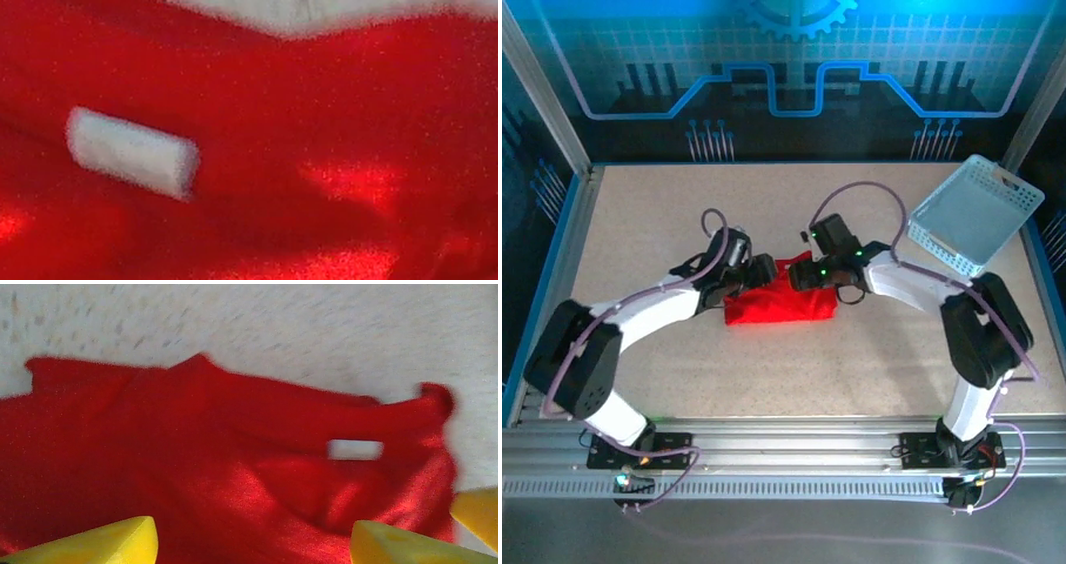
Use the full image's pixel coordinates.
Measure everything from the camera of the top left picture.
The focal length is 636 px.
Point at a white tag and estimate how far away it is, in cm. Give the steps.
Position in the image: (133, 153)
Edges: (122, 179), (139, 124)
Size in pixels = √((139 - 122)² + (179 - 124)²) = 58 px
True size ≈ 1.1 cm
Distance from the camera = focal length · true size / size in pixels = 636 · 1.1 / 58 = 12.1 cm
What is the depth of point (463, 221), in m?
0.118
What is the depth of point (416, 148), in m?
0.116
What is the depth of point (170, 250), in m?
0.115
